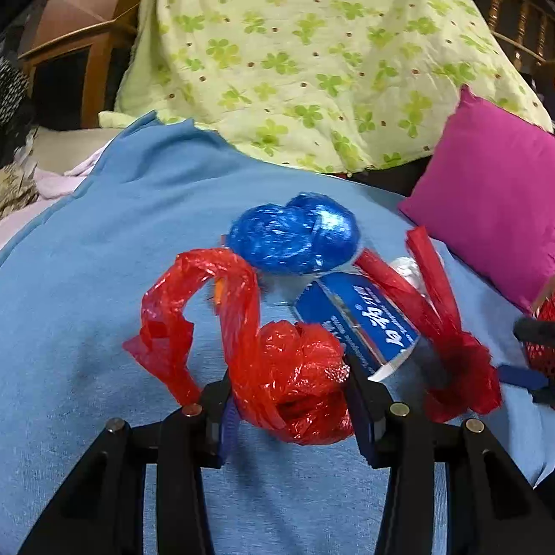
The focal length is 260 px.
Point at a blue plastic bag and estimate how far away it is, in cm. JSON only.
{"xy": [293, 235], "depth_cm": 18.3}
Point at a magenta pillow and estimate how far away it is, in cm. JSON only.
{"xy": [506, 201], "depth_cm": 33.3}
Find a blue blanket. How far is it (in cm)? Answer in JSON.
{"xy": [79, 278], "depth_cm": 19.7}
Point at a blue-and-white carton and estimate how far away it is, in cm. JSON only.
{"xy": [357, 316], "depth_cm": 18.9}
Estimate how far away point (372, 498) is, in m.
0.126
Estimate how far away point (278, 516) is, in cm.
11.0
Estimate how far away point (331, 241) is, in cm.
19.3
